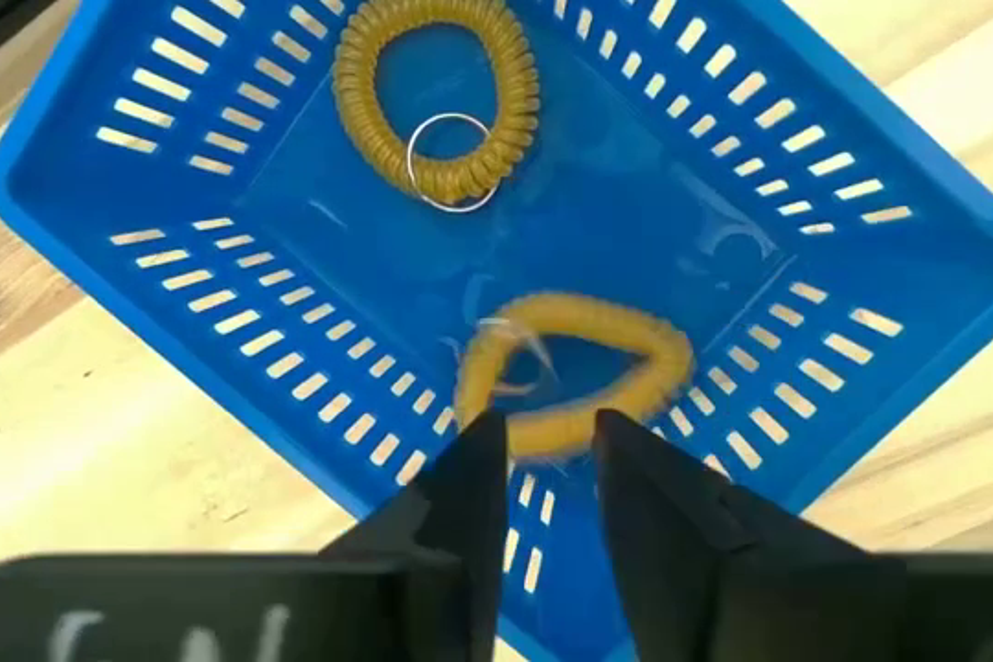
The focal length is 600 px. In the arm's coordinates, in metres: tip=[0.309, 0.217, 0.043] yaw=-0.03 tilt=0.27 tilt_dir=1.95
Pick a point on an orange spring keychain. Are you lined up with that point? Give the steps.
Orange spring keychain: at (578, 368)
Going straight down, the gripper lands at: (559, 387)
Gap right in the image ≈ 0.006 m
Gap up in the image ≈ 0.005 m
Image right, in the arm's axes = (cos(yaw), sin(yaw)) = (cos(-0.03), sin(-0.03)) = (1.000, -0.030)
Image up, in the arm's axes = (-sin(yaw), cos(yaw)) = (0.030, 1.000)
Move = gap right × image right + gap up × image up = 0.006 × (1.000, -0.030) + 0.005 × (0.030, 1.000) = (0.006, 0.005) m
Goal = tip + move = (0.309, 0.217) + (0.006, 0.005) = (0.315, 0.222) m
Distance to move = √(0.006² + 0.005²) = 0.008 m
Lined up (within 0.02 m)? 0.008 < 0.02, so yes
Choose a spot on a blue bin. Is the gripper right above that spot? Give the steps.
Blue bin: at (146, 221)
Going straight down, the gripper lands at: (559, 387)
Gap right in the image ≈ -0.089 m
Gap up in the image ≈ 0.042 m
Image right, in the arm's axes = (cos(yaw), sin(yaw)) = (cos(-0.03), sin(-0.03)) = (1.000, -0.030)
Image up, in the arm's axes = (-sin(yaw), cos(yaw)) = (0.030, 1.000)
Move = gap right × image right + gap up × image up = -0.089 × (1.000, -0.030) + 0.042 × (0.030, 1.000) = (-0.088, 0.045) m
Goal = tip + move = (0.309, 0.217) + (-0.088, 0.045) = (0.221, 0.262) m
Distance to move = √((-0.088)² + 0.045²) = 0.099 m
Lined up (within 0.02 m)? 0.099 ≥ 0.02, so no
